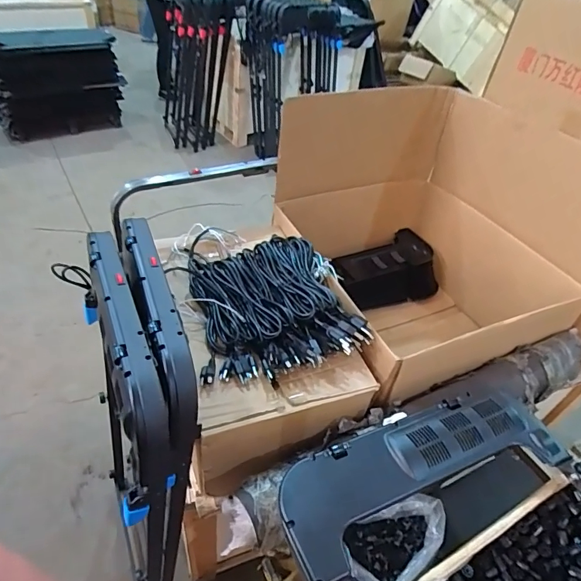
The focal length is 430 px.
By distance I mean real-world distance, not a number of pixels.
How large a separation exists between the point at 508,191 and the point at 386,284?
387 millimetres

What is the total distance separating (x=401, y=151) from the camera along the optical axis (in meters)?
1.291

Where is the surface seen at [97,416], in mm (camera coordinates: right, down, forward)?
(-781, 509, 1659)

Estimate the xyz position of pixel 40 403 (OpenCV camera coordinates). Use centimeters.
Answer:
(-104.3, 47.4, 170.1)

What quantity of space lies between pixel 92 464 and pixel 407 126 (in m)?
1.532

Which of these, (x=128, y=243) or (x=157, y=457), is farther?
(x=128, y=243)

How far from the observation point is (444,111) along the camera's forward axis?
46.81 inches

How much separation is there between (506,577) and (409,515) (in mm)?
231

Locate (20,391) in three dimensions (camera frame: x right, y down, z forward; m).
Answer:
(-1.149, 0.432, 1.732)

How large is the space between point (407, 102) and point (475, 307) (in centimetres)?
60.2

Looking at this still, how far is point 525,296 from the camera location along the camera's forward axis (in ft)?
3.969

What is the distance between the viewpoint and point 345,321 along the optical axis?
32.46 inches

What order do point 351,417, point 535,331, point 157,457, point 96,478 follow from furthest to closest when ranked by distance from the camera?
point 96,478 > point 535,331 > point 351,417 > point 157,457

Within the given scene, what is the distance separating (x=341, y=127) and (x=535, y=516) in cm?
98.1

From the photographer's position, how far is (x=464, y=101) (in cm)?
115.7

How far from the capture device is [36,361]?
1839 mm

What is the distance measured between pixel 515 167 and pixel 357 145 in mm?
404

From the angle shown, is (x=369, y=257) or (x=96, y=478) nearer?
(x=369, y=257)

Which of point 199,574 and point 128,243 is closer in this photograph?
point 128,243

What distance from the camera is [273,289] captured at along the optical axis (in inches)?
35.26

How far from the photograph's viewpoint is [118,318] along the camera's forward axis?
0.651 m

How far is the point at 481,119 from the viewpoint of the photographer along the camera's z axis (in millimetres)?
1147

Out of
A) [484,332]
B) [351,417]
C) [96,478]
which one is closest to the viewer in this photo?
[351,417]
